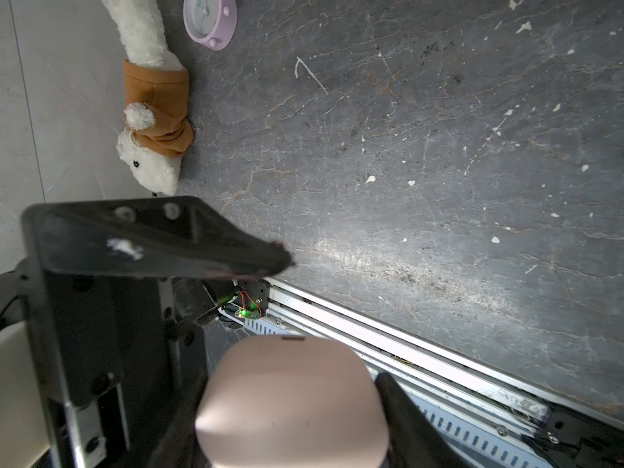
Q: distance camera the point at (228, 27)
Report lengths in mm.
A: 399mm
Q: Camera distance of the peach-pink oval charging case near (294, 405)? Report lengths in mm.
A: 77mm
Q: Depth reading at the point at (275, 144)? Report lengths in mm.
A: 424mm
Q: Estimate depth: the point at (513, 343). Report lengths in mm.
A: 342mm
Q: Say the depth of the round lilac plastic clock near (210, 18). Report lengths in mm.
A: 400mm
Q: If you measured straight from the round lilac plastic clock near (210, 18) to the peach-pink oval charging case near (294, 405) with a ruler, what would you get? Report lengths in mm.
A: 511mm
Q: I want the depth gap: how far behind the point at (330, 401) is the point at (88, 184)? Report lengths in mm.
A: 451mm
